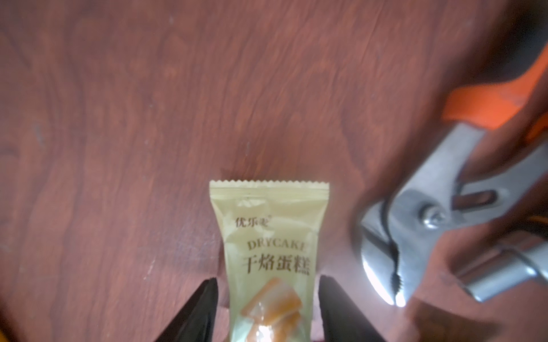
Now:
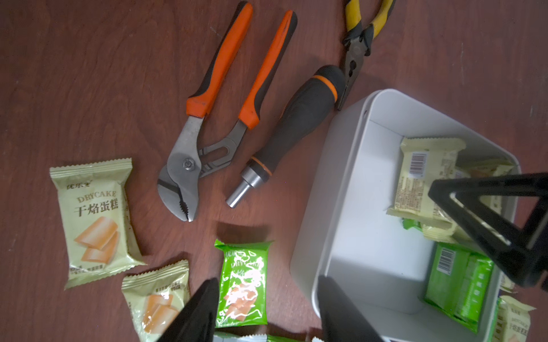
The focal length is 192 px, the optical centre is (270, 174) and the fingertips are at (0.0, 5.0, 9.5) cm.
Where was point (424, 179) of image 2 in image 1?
out of view
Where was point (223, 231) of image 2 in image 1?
[426, 316]
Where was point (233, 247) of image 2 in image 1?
out of view
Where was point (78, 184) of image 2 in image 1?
[251, 220]
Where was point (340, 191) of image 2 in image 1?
out of view
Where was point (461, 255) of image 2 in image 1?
out of view
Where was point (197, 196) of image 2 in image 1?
[423, 270]
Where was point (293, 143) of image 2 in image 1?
out of view
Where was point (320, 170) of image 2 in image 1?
out of view
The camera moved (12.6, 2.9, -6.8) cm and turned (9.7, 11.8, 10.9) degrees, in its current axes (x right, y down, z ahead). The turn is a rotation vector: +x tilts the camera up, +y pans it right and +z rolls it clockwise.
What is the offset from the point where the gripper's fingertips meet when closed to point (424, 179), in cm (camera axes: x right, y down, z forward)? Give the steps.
Same point in image 1: out of view, so can't triangulate
Depth by eye: about 19.7 cm
Right of the camera = (x - centre x) * depth / focal length = (424 - 270) * 19.7 / 192 = 15.8 cm
Down from the camera = (y - centre y) * depth / focal length = (179 - 174) * 19.7 / 192 = 0.5 cm
From the fingertips = (right, down, depth) - fingertips = (15.8, 0.5, 19.7) - (0.0, 5.0, 9.5) = (15.8, -4.5, 10.2) cm
Between the fingers? no
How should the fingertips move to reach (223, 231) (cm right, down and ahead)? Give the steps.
Same point in image 1: (426, 316)
Lens distortion: small
Without the rotation = (426, 316) rotated by (-9.7, -11.8, -10.9) degrees = (408, 316)
Shift in x = 408 - 223 = 185 px
Pixels from centre = 408 - 270 = 138 px
Depth = (focal length * move right - pixels from centre * move ahead) / shift = (192 * 12.6 - 138 * (-6.8)) / 185 = (2419.2 - (-938.4)) / 185 = 3357.6 / 185 = 18.1 cm
Right of the camera: about -4.4 cm
Down from the camera: about 5.0 cm
From the fingertips = (right, down, depth) - fingertips = (-4.4, 5.0, 18.1) - (0.0, 5.0, 9.5) = (-4.4, 0.0, 8.6) cm
Between the fingers? no
